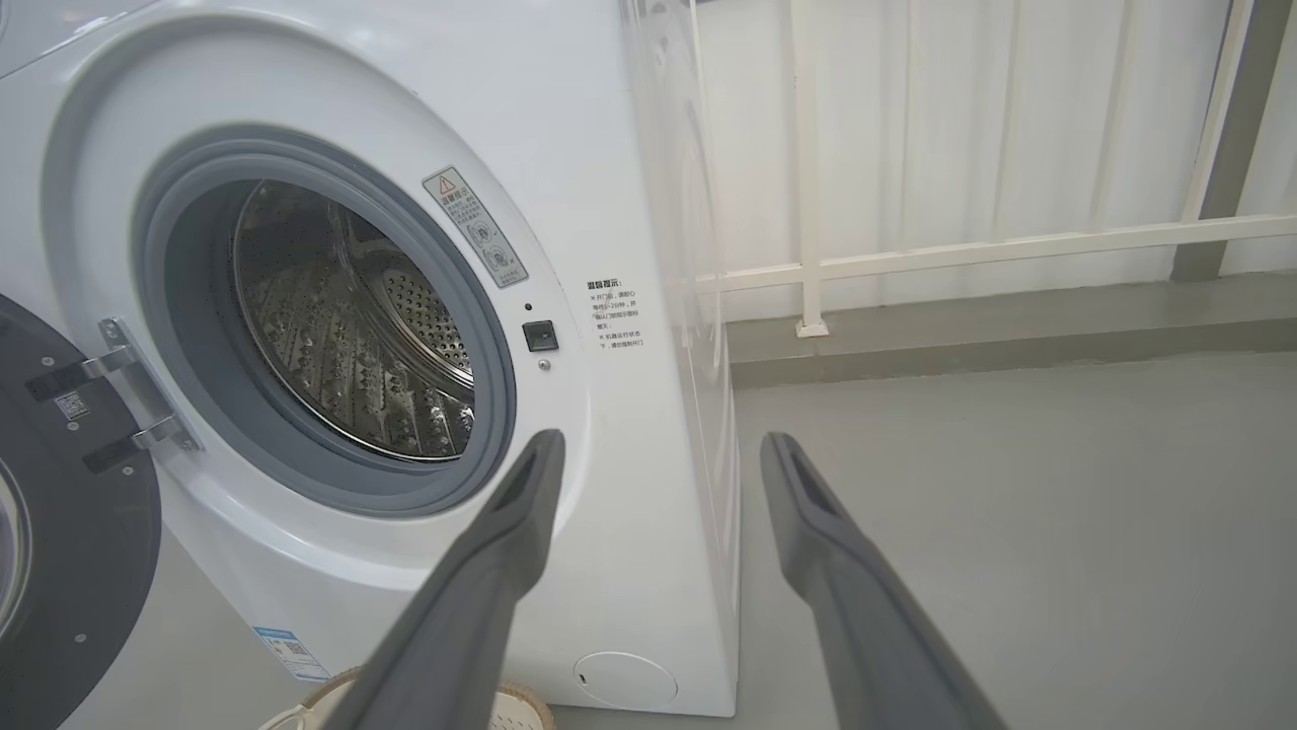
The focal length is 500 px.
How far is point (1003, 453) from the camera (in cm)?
78.9
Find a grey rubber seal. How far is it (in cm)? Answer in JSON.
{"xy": [330, 469], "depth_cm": 46.6}
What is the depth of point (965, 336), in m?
0.994
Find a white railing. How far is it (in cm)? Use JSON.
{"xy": [817, 270], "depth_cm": 101.6}
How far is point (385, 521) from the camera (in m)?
0.463
